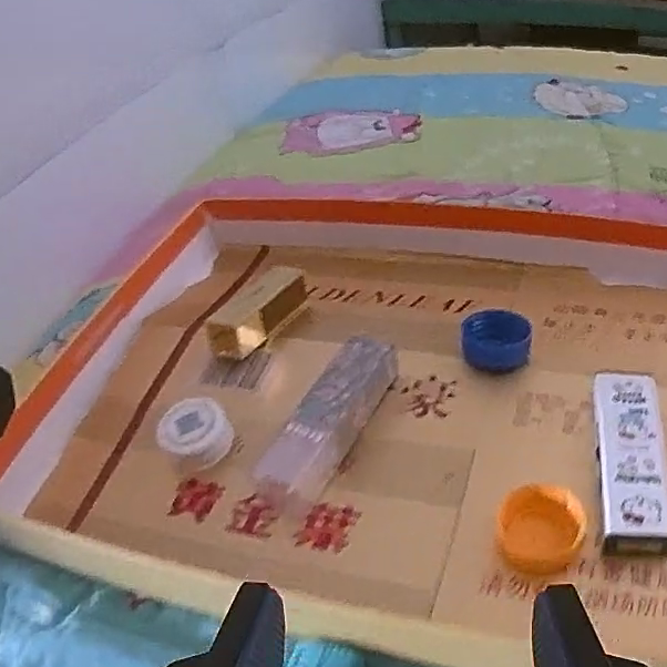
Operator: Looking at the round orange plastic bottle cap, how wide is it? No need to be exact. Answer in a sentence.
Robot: To grasp the round orange plastic bottle cap, the gripper must open about 30 mm.
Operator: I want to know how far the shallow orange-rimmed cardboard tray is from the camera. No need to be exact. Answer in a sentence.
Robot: The distance from the camera to the shallow orange-rimmed cardboard tray is 228 mm.
